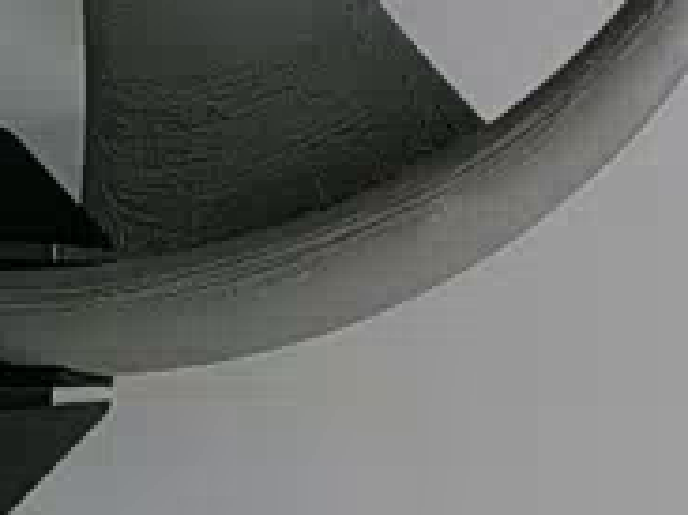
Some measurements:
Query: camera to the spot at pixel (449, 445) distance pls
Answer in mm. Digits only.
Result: 323
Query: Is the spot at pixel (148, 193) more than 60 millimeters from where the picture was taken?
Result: Yes
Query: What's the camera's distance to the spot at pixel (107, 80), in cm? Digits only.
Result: 16.2
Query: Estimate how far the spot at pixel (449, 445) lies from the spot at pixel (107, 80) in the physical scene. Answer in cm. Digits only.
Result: 21.3
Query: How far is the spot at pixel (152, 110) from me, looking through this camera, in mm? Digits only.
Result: 160
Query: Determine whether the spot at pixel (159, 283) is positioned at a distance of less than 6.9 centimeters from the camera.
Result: No
